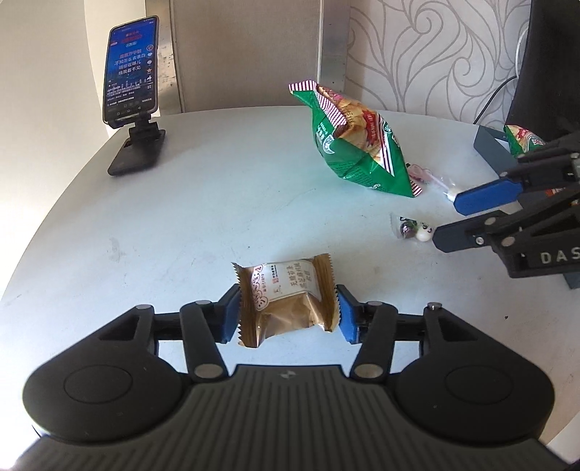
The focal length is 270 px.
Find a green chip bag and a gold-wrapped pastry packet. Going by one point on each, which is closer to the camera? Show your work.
Green chip bag: pixel (355, 141), depth ~ 19.0 cm
Gold-wrapped pastry packet: pixel (285, 296), depth ~ 13.7 cm
Comparison: 13.7 < 19.0
Closer: gold-wrapped pastry packet
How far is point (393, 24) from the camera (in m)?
0.422
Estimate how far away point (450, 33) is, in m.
0.415
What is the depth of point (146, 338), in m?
0.070
